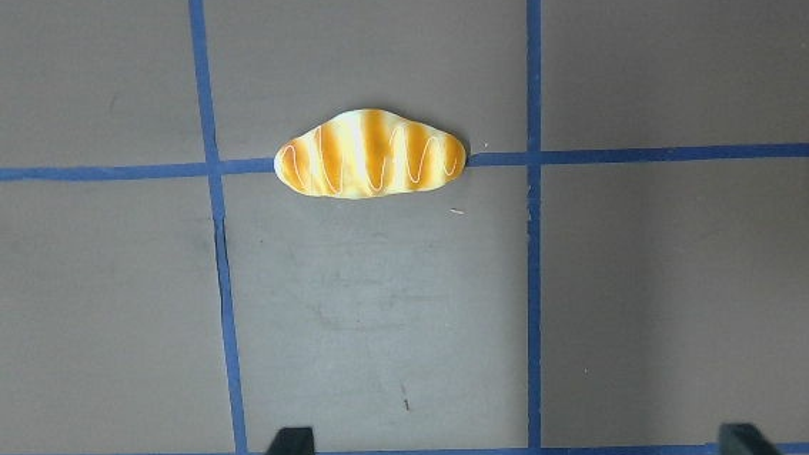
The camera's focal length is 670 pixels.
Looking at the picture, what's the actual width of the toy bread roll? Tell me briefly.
2.4 inches

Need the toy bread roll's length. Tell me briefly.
Maybe 5.2 inches.

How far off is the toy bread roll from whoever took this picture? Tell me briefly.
About 18.5 inches.

